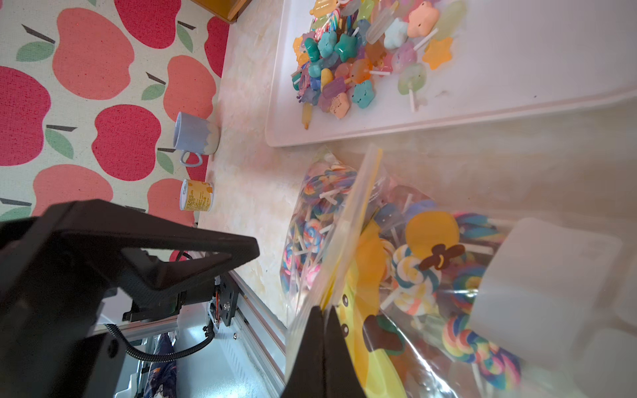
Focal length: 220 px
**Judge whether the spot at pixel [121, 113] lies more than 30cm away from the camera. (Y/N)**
Y

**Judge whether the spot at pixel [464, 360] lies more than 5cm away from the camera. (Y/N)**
Y

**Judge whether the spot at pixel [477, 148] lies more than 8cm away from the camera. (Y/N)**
Y

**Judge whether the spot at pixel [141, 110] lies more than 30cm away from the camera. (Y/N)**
Y

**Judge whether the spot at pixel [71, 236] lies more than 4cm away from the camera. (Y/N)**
Y

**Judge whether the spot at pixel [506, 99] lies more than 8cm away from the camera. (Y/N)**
Y

